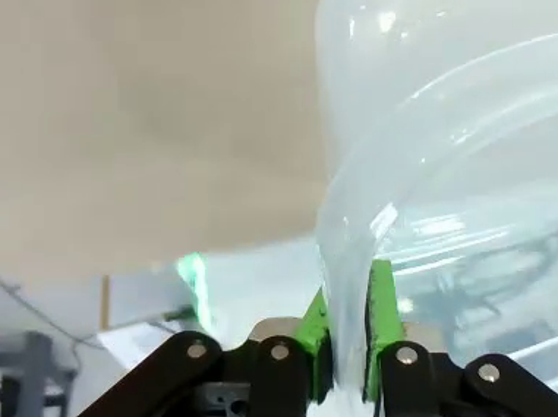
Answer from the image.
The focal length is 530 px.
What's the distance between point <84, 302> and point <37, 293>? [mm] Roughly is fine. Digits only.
158
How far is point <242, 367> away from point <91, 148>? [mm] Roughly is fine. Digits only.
166
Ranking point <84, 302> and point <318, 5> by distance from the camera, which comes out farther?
point <84, 302>
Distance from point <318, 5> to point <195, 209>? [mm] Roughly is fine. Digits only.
127
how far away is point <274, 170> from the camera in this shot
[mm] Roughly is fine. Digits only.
271
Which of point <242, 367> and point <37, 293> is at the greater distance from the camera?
point <37, 293>
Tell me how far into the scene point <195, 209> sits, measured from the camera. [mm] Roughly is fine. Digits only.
282
